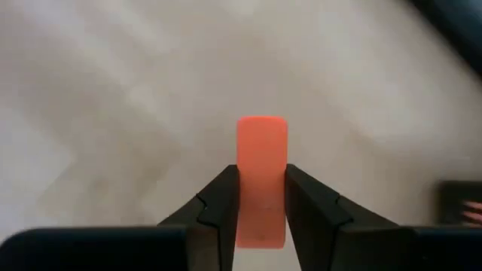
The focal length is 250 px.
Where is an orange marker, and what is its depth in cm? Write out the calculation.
Location: (261, 130)
Edges: (261, 248), (262, 117)
Apparent span = sqrt((262 - 261)^2 + (248 - 117)^2) = 131 px
True span ≈ 5.2 cm
Depth = focal length * true span / apparent span = 250 * 5.2 / 131 = 9.9 cm
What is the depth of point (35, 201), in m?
0.140
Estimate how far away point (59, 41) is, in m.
0.142
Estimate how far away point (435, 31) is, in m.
0.183
